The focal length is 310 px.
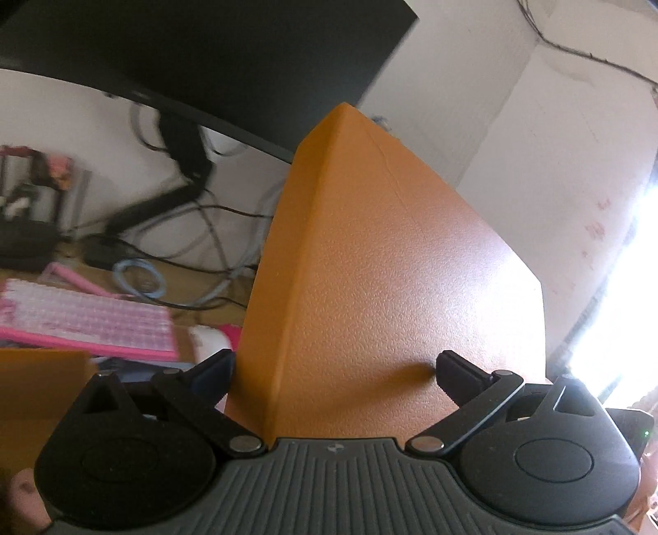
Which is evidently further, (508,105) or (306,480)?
(508,105)

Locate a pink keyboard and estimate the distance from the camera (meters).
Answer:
(86,325), 0.317 meters

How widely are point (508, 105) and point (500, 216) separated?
0.48 metres

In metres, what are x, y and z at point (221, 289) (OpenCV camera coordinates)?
(-0.254, 0.016, 0.640)

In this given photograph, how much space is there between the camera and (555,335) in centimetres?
73.6

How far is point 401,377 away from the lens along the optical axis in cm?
11.9

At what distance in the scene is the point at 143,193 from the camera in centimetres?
51.8

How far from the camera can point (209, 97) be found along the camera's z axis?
11.95 inches

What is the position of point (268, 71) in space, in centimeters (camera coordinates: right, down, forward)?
(-9.0, -27.0, 32.3)

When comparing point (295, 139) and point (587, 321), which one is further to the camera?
point (587, 321)

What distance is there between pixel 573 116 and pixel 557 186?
0.32 meters

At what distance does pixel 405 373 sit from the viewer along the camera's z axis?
0.396ft

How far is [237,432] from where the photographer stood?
0.07 meters

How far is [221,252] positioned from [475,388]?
0.70 meters

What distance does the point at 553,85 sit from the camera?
0.80m

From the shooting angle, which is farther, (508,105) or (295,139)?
(508,105)

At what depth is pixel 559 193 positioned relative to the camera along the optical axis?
0.80 metres

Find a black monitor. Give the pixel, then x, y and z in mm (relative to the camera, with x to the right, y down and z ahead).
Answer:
[198,58], at (-164, -261, 262)

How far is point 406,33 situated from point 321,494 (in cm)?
57.4
